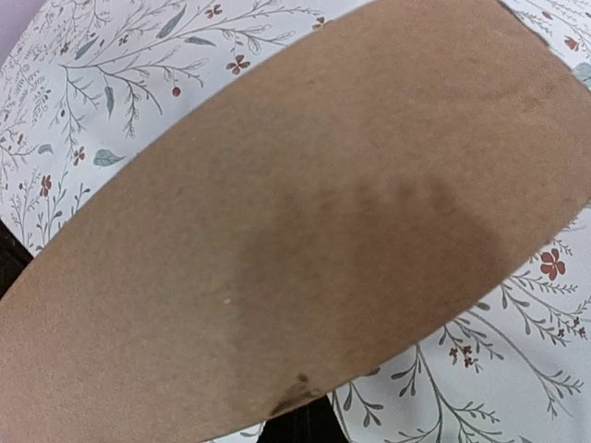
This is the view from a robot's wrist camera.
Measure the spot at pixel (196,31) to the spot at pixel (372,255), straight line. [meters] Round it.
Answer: 0.20 meters
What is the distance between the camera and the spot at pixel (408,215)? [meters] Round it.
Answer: 0.06 meters
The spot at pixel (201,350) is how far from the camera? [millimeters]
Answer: 69 millimeters
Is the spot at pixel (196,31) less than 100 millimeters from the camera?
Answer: Nope
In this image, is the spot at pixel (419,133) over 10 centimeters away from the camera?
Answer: Nope
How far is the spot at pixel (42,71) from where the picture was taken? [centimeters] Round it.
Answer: 24 centimeters
